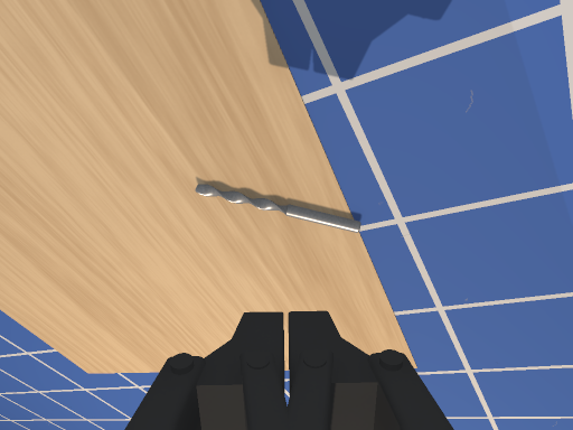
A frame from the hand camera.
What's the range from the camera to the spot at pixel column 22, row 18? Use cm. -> 12.9 centimetres
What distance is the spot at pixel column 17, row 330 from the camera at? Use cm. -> 29.1 centimetres
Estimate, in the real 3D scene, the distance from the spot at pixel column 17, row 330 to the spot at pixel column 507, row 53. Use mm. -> 309 millimetres
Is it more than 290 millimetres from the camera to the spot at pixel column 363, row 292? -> No
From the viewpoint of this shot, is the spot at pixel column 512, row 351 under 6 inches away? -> No
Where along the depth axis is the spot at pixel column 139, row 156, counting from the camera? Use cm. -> 16.0 centimetres
